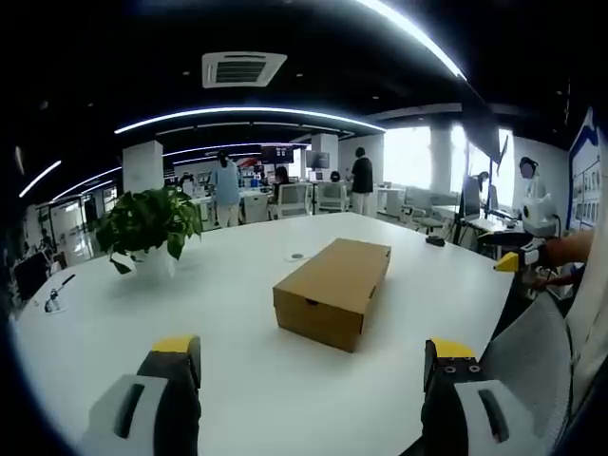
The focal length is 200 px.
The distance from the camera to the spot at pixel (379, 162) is 4.9 m.
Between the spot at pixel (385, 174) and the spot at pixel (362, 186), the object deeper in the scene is the spot at pixel (385, 174).
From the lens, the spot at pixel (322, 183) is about 3.4 m away.
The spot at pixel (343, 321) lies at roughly 0.3 m from the camera.
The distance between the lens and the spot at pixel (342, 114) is 4.0 m.
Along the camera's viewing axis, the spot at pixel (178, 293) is 0.4 m out.
